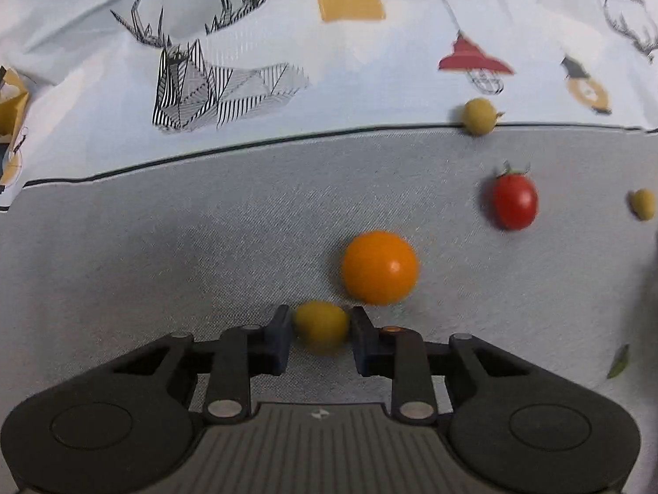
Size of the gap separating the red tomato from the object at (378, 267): 2.5 in
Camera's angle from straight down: 19°
